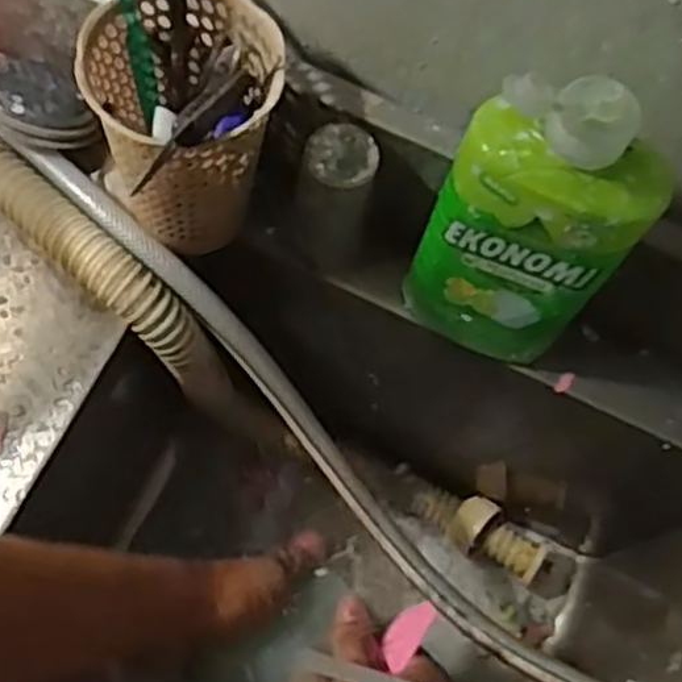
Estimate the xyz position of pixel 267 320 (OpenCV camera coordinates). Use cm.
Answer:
(-5.7, -1.5, 69.9)

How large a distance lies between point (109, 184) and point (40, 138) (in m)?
0.06

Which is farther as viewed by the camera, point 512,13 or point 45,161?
point 45,161

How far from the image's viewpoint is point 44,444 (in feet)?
1.71

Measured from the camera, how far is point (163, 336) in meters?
0.55

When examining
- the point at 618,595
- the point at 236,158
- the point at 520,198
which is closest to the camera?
the point at 520,198

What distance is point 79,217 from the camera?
0.54 m

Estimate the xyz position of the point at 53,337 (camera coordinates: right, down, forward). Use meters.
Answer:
(-0.176, -0.002, 0.547)

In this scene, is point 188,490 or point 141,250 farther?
point 188,490

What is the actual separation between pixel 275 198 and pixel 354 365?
5.99 inches

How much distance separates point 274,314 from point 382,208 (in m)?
0.14

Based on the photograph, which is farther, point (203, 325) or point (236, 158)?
point (203, 325)

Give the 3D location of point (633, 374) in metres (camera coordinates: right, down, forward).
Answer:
(0.181, 0.021, 0.581)

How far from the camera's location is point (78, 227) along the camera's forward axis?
1.755ft

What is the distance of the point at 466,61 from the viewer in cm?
48.7

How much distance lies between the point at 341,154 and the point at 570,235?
138mm

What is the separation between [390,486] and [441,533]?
0.224ft

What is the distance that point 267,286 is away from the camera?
65.7 cm

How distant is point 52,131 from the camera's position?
553 mm

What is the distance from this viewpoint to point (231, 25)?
49.2cm

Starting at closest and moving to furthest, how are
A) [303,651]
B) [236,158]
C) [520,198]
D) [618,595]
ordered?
1. [520,198]
2. [236,158]
3. [303,651]
4. [618,595]

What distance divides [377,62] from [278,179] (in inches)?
3.69

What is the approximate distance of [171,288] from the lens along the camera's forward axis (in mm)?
548
